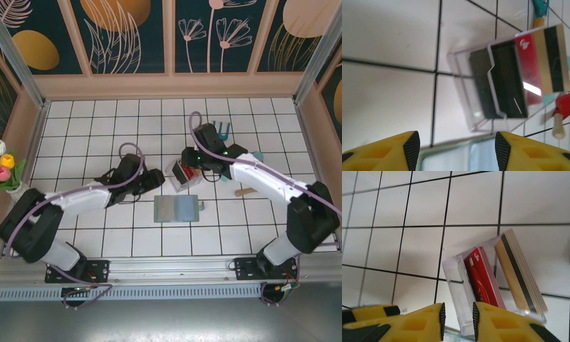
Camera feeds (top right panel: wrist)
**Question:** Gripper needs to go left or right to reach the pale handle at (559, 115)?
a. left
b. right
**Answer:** b

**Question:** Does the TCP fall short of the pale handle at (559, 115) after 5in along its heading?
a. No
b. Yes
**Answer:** b

